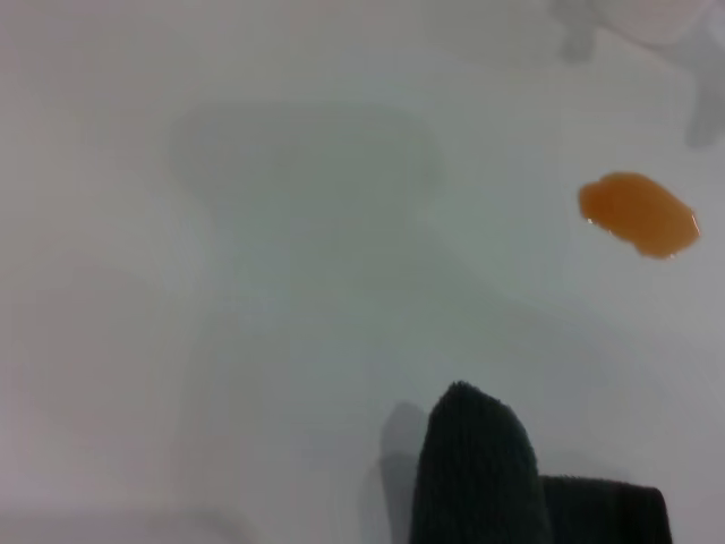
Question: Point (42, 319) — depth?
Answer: The picture puts point (42, 319) at a depth of 211 mm.

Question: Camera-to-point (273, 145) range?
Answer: The depth of point (273, 145) is 264 mm.

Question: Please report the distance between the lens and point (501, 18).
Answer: Measured from the camera, point (501, 18) is 332 mm away.

